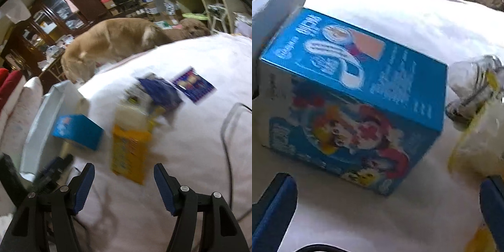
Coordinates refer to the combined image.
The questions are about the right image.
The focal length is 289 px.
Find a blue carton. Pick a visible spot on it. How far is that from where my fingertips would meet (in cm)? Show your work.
Where the fingertips would meet: at (385, 175), depth ≈ 13.1 cm
Blue carton: at (353, 96), depth ≈ 13.9 cm
Forward = object depth - fingertip depth = 13.9 - 13.1 = 0.8 cm
Right of the fingertips ≈ -1.5 cm
Down from the fingertips ≈ -3.7 cm
Total distance = √(forward² + right² + down²) = √(0.8² + (-1.5)² + (-3.7)²) = 4.1 cm
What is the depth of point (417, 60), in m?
0.175
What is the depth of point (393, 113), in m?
0.142
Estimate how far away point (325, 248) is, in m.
0.155
